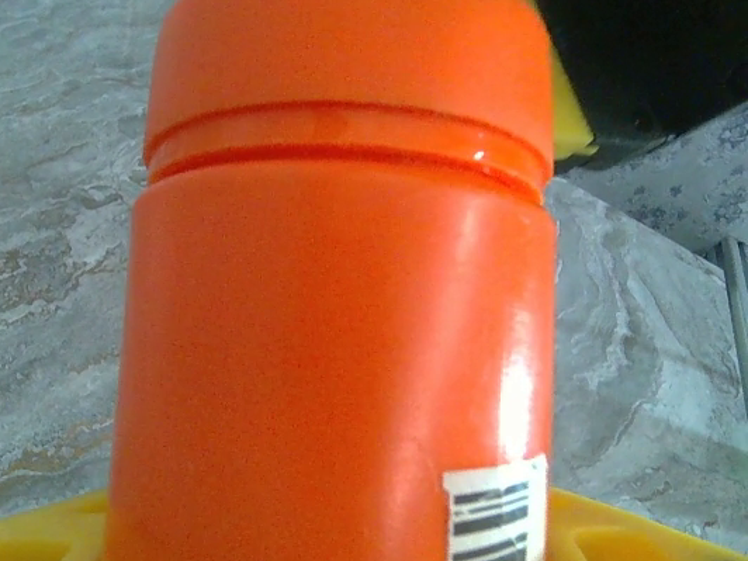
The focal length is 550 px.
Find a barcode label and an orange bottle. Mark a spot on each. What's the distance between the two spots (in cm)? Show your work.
Barcode label: pixel (492, 540), depth ~ 5.3 cm
Orange bottle: pixel (333, 343), depth ~ 5.0 cm
Offset across the image ~ 2.5 cm
Depth offset = 5.3 - 5.0 = 0.3 cm
Total distance = sqrt(offset across the image**2 + depth offset**2) = sqrt(2.5**2 + 0.3**2) = 2.5 cm
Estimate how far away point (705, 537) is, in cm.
34.1
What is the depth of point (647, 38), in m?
0.12
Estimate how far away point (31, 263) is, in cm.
30.7
